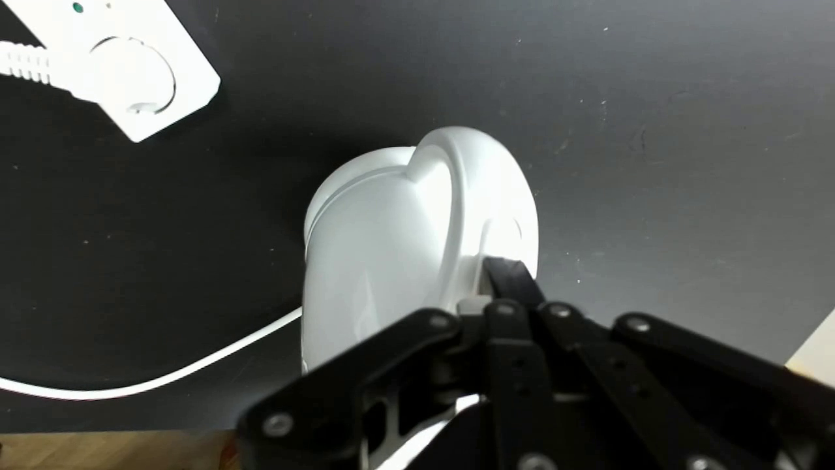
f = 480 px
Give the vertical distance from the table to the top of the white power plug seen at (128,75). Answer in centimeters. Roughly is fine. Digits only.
5
